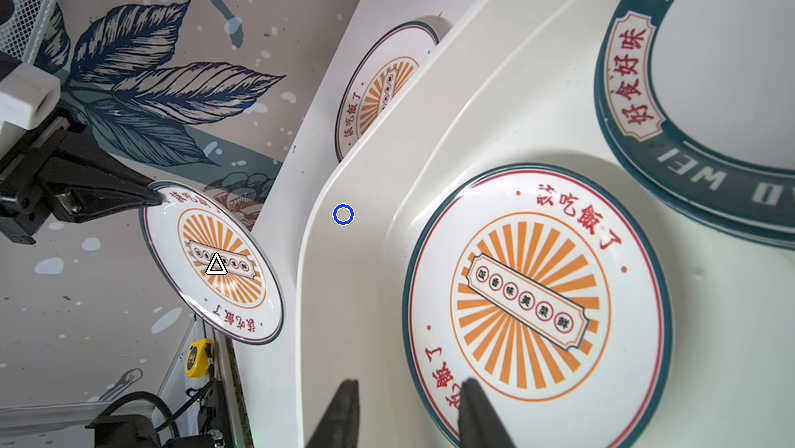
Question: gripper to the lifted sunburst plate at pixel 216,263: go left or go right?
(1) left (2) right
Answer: (1) left

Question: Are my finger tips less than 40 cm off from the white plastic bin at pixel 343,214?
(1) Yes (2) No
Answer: (1) Yes

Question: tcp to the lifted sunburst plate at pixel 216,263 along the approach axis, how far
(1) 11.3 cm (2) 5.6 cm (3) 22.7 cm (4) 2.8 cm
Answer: (3) 22.7 cm

